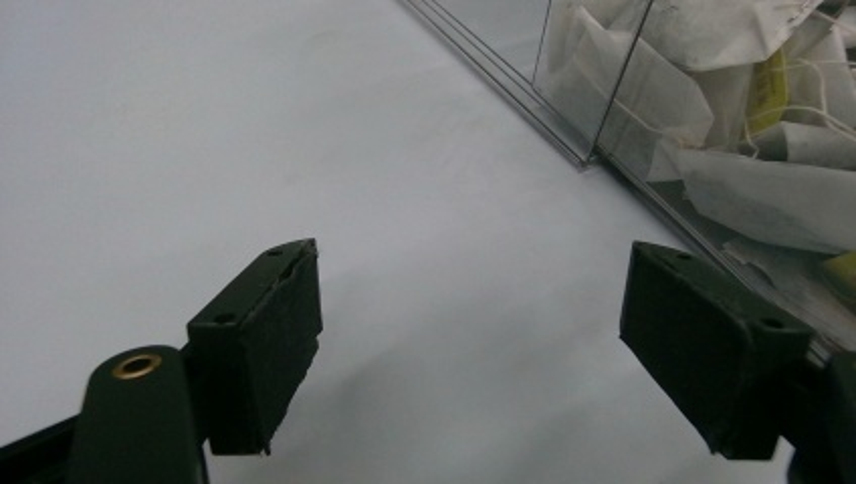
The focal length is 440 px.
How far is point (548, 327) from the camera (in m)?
0.13
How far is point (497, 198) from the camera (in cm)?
15.5
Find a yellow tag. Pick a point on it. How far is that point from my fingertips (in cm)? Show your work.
Where the fingertips would meet: pixel (465, 271), depth ≈ 11.4 cm
Yellow tag: pixel (768, 89), depth ≈ 10.8 cm
Ahead = object depth - fingertip depth = 10.8 - 11.4 = -0.6 cm
Right of the fingertips ≈ 7.5 cm
Down from the fingertips ≈ -4.5 cm
Straight-line distance = sqrt(ahead^2 + right^2 + down^2) = sqrt((-0.6)^2 + 7.5^2 + (-4.5)^2) = 8.8 cm
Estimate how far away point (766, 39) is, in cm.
10.5
